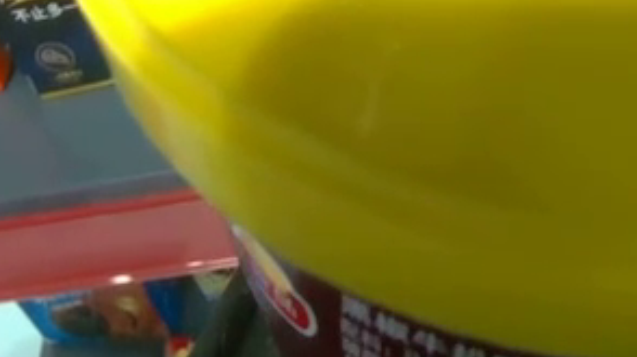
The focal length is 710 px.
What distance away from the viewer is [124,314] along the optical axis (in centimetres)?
69.1

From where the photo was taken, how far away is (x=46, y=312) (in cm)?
71.2

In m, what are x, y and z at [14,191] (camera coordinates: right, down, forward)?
(-0.135, 0.006, 0.340)

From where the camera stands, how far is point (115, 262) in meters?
0.342

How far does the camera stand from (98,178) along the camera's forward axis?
336mm

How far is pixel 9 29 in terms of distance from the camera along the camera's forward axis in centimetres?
33.8

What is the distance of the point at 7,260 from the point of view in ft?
1.123

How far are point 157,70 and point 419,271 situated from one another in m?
0.019

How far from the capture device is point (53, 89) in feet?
1.199

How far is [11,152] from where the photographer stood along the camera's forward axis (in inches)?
13.94

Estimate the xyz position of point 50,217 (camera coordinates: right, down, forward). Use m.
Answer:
(-0.117, 0.018, 0.334)

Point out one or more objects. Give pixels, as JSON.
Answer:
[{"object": "held chips can", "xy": [594, 87]}]
